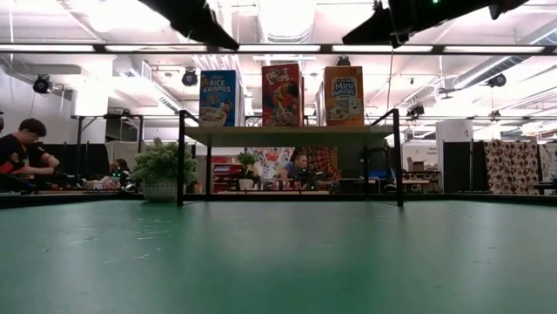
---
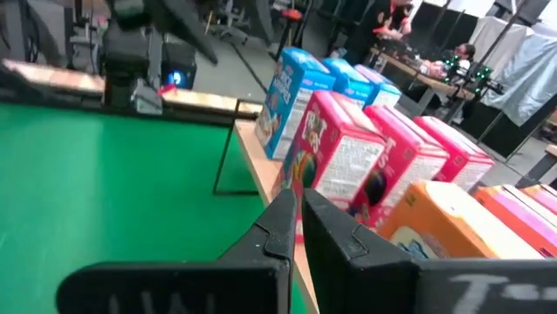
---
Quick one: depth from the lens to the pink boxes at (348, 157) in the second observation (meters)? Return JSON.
{"value_m": 0.21}

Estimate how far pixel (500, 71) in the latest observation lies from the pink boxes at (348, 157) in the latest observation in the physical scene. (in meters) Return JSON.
{"value_m": 4.31}

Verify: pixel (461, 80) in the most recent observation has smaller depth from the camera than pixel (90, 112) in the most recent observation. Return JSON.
{"value": false}

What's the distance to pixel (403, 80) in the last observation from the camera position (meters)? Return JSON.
{"value_m": 3.23}

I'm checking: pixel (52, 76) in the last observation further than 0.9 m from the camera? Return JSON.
{"value": false}

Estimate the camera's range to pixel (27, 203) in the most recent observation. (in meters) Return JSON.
{"value_m": 0.36}

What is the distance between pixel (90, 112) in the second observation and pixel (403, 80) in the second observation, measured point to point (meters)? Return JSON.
{"value_m": 3.33}

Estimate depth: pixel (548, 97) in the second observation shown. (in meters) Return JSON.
{"value_m": 3.34}

